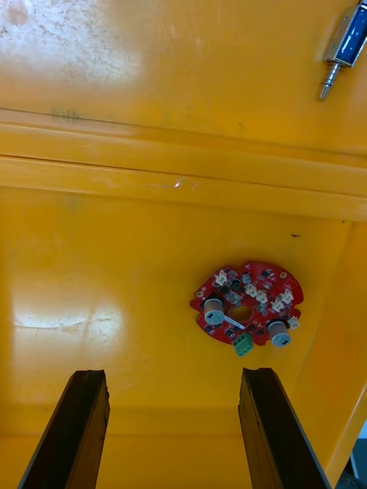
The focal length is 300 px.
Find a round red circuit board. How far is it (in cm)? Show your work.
Location: (267, 293)
Edges: (192, 300), (293, 305)
Apparent size = sqrt((293 - 192)^2 + (305 - 300)^2) = 101 px
Physical size: about 8.6 cm
Distance = focal length * physical size / apparent size = 300 * 8.6 / 101 = 25.5 cm
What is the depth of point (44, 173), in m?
0.15
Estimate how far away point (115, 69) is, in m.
0.19
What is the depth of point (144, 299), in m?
0.26
